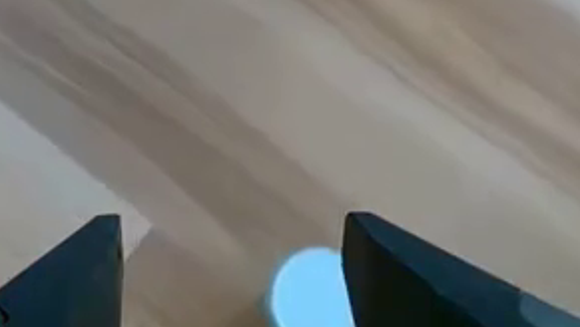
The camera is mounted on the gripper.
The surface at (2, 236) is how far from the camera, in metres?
Its depth is about 0.221 metres.

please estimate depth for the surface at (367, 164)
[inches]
Looks like 9.7 inches.

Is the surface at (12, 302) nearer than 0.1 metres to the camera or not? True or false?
True

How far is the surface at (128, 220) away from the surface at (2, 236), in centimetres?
Somewhere around 4.6 centimetres.

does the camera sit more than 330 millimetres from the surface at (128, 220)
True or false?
False

